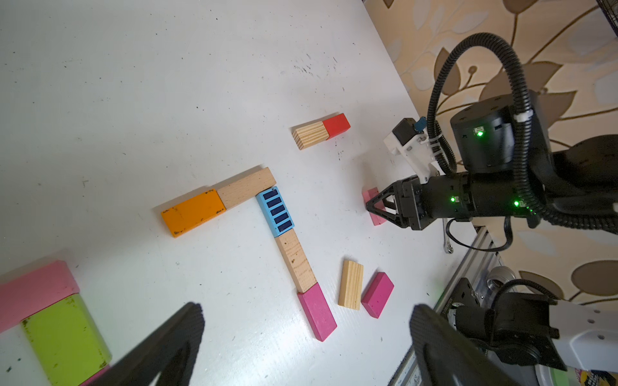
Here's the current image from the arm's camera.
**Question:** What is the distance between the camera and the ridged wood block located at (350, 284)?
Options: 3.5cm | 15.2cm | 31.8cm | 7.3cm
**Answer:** 31.8cm

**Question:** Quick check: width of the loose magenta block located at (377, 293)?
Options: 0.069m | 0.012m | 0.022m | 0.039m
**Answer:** 0.039m

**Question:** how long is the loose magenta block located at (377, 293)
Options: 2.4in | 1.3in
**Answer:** 2.4in

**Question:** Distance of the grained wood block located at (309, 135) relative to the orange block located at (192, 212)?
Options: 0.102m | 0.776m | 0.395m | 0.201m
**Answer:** 0.201m

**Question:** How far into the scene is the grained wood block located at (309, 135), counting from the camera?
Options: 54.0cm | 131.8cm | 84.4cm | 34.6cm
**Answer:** 34.6cm

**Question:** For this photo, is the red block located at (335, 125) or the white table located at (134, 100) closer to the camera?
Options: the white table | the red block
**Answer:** the white table

